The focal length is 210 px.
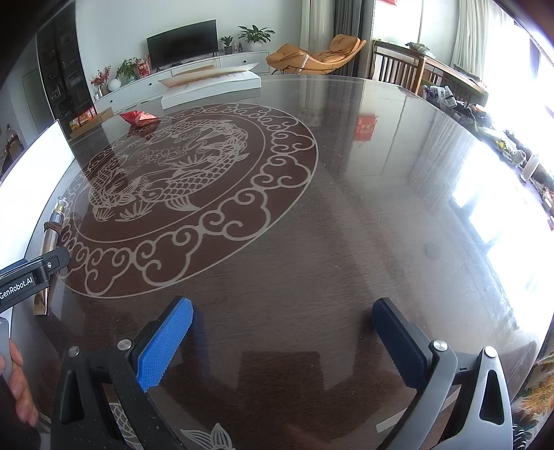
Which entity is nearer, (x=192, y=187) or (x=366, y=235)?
(x=366, y=235)

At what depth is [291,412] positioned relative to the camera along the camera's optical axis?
80mm

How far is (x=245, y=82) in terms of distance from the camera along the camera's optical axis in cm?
34.0

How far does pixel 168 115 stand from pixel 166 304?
1.128ft

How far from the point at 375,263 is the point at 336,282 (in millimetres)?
31

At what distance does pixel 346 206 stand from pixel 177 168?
166 millimetres

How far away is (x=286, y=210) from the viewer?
155mm

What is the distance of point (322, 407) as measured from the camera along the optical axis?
0.266ft

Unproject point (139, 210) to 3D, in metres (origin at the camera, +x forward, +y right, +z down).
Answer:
(0.159, -0.126, -0.025)

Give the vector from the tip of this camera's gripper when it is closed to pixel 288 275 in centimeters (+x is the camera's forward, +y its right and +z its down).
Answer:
(-0.4, 0.4, -1.4)

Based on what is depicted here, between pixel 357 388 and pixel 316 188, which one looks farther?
pixel 316 188

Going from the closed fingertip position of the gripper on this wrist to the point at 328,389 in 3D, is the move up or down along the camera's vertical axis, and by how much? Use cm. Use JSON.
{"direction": "down", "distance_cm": 4.1}

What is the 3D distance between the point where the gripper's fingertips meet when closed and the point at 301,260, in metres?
0.03

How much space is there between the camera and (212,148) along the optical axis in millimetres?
209

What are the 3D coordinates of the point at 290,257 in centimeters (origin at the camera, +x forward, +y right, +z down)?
(13.3, 0.6, 1.2)

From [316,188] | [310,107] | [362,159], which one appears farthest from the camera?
[310,107]

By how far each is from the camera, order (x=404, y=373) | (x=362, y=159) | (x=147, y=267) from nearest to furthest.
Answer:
(x=404, y=373) < (x=147, y=267) < (x=362, y=159)

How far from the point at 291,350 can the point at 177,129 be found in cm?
30.2

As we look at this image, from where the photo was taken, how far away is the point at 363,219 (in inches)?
5.93

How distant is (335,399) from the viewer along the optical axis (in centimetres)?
8.3

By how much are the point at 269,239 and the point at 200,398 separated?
0.351 ft

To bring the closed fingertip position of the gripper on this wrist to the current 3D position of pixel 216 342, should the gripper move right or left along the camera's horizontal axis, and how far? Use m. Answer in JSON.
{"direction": "left", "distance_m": 0.036}

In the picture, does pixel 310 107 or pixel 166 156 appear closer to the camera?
pixel 166 156

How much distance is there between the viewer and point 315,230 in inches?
5.70

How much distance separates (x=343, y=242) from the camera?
139 millimetres

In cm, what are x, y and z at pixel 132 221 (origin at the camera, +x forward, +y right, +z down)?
(15.2, -12.8, -1.4)

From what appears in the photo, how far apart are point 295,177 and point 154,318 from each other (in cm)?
15.2
